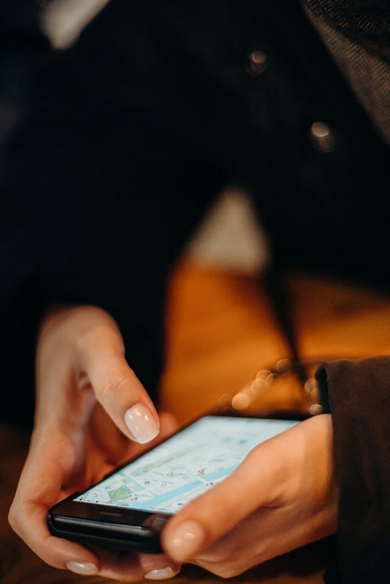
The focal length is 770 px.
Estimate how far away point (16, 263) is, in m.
0.425
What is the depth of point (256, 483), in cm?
26.9
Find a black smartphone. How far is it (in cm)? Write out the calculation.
Location: (159, 483)
Edge pixels: (58, 536), (298, 420)
Size in the image = √((298 − 58)² + (536 − 420)²) = 267 px
True size ≈ 11.0 cm
Depth = focal length × true size ÷ size in the image = 770 × 11.0 ÷ 267 = 31.7 cm
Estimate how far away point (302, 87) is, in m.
0.472
